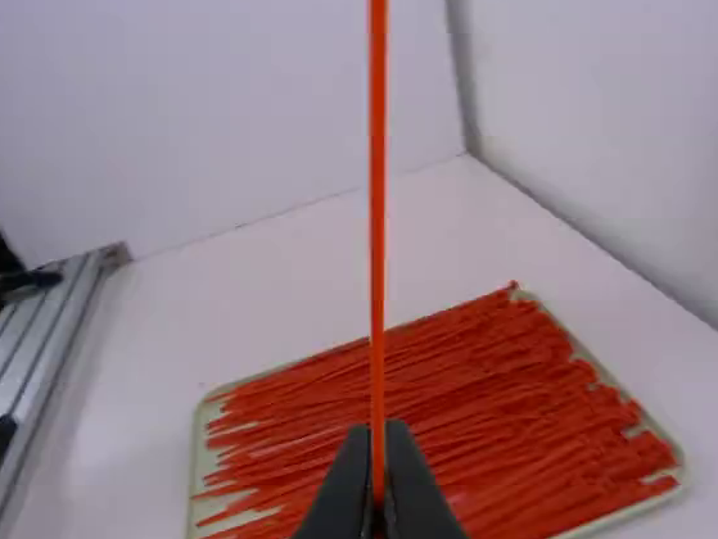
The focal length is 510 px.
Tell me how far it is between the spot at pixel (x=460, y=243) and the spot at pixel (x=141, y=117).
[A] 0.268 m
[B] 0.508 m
B
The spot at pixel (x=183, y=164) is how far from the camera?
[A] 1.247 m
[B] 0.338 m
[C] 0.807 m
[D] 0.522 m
C
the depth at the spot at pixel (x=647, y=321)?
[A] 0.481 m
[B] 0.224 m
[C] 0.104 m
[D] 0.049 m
A
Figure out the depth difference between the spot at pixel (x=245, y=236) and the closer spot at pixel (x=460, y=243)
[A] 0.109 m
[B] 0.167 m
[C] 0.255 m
B
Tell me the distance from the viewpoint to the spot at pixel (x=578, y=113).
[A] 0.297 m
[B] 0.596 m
B
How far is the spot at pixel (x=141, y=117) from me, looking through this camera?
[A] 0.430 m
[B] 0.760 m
B
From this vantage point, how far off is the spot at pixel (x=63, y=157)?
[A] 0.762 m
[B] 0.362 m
A
